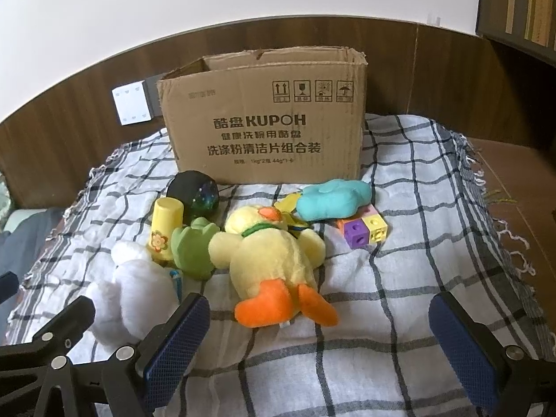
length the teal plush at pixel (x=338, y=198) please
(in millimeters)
76

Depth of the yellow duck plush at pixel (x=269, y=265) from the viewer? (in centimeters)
18.3

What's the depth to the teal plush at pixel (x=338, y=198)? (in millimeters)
255

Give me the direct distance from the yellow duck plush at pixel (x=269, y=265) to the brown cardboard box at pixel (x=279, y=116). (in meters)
0.166

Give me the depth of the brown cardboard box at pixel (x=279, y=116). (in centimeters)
27.2

